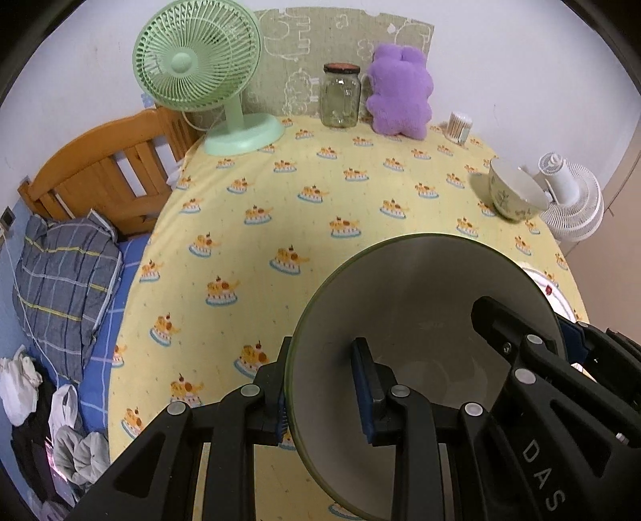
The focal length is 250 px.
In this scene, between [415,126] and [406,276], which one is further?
[415,126]

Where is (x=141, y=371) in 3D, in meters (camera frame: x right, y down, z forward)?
(-0.198, 0.100, 0.201)

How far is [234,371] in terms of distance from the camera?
0.213m

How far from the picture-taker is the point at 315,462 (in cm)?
6.7

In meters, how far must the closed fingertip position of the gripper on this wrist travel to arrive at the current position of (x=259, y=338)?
0.120

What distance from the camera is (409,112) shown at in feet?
1.259

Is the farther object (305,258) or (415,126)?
(415,126)

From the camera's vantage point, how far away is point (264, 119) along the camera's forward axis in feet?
1.410

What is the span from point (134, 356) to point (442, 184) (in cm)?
50.8

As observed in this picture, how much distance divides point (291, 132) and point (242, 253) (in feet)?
1.027

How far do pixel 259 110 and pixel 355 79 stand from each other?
243mm

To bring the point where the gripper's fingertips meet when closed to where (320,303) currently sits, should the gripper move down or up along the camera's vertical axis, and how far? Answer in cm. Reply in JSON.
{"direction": "up", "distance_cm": 2.6}

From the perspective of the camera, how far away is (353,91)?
0.371 meters

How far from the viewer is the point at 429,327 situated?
0.130 metres

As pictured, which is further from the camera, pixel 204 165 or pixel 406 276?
pixel 204 165

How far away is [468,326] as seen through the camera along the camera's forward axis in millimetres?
121

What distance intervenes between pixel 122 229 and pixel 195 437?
3.287ft

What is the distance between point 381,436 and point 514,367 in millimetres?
46

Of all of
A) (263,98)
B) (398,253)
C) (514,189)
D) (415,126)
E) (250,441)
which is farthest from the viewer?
(263,98)

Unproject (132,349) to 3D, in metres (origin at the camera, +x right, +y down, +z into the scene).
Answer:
(-0.218, 0.080, 0.212)

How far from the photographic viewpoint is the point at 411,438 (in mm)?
56

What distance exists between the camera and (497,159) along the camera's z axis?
1.013 ft

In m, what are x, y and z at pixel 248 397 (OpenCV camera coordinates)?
(-0.025, 0.039, 0.072)

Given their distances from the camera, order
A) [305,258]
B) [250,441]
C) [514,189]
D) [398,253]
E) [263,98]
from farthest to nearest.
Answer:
[263,98] → [514,189] → [305,258] → [398,253] → [250,441]

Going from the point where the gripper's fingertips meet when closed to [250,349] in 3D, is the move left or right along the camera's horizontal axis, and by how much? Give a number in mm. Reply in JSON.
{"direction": "left", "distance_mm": 70}

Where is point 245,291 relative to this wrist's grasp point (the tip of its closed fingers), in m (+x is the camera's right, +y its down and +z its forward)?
(-0.083, -0.023, 0.125)

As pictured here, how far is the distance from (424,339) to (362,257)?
6.6 cm
